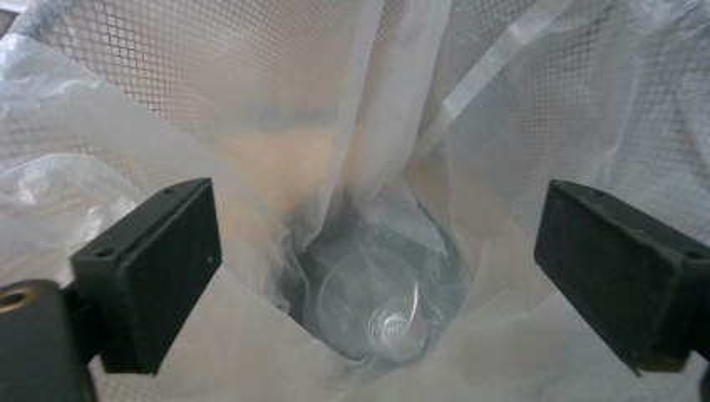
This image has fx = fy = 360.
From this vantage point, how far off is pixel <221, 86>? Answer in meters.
0.186
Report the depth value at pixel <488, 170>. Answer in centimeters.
23.6
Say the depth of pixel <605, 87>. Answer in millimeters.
146
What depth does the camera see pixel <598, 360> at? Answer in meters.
0.141
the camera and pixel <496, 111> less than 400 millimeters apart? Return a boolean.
true
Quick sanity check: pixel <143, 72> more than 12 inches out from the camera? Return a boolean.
false
